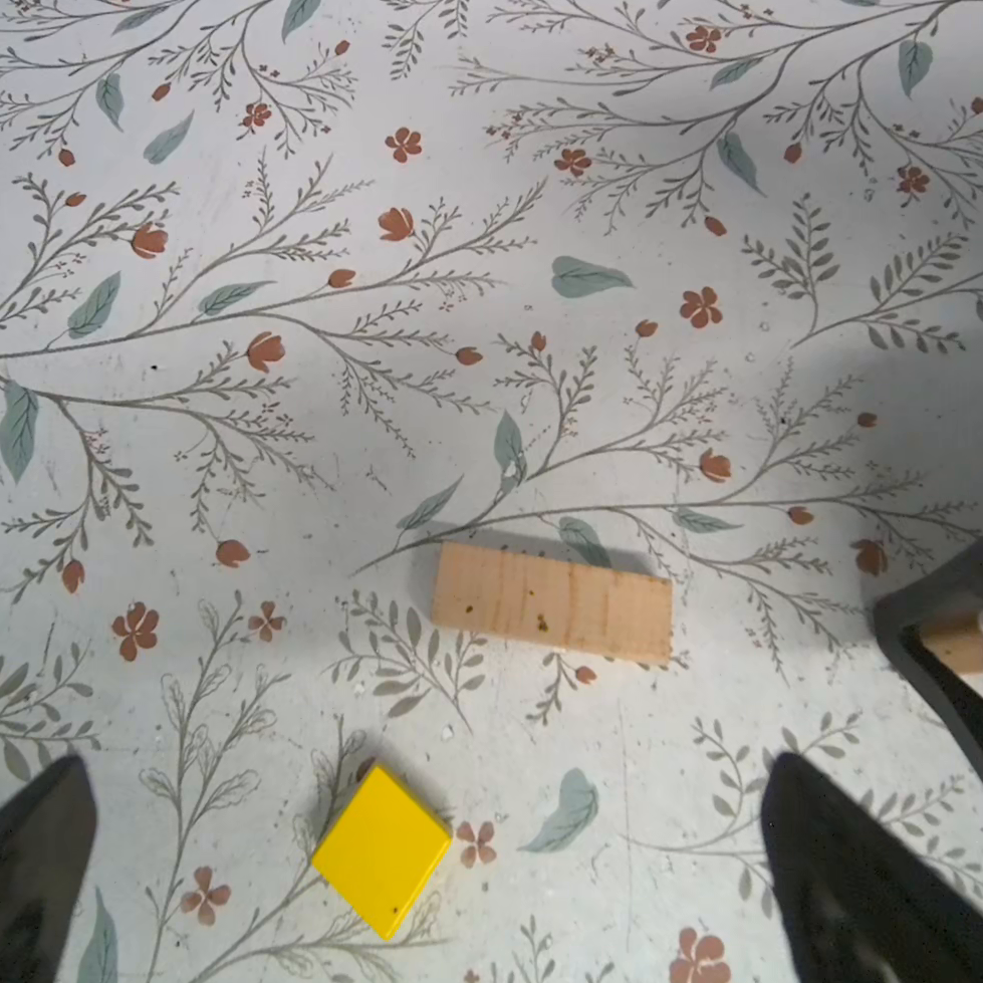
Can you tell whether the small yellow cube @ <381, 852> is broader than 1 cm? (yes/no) yes
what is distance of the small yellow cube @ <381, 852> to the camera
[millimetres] About 195 mm.
